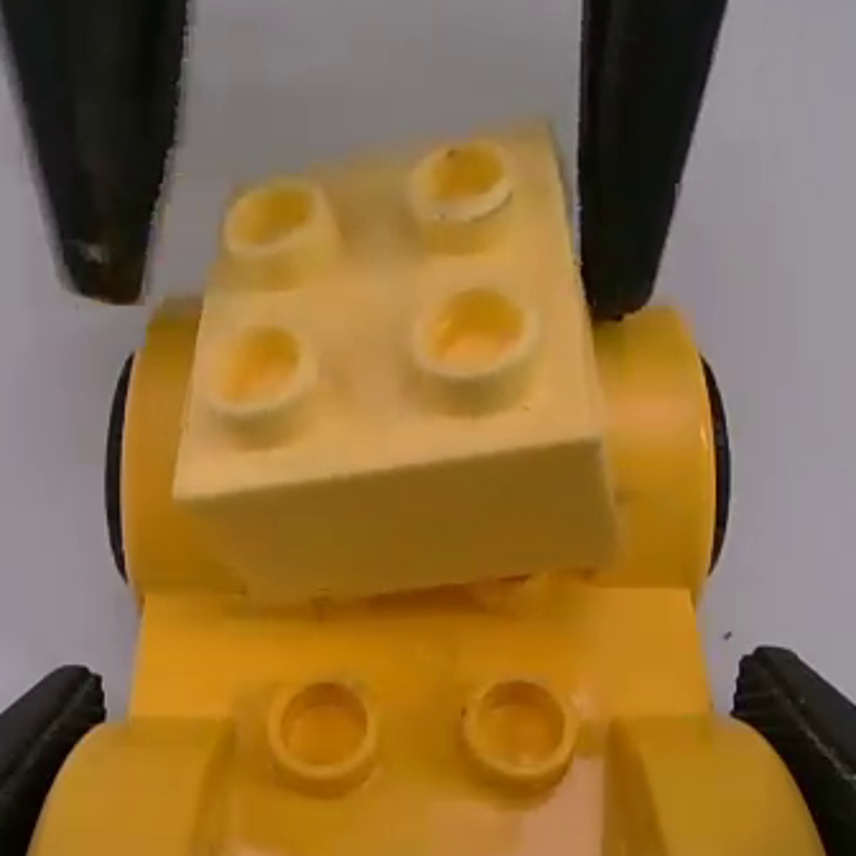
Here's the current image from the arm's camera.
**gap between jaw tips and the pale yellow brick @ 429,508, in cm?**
2.9 centimetres.

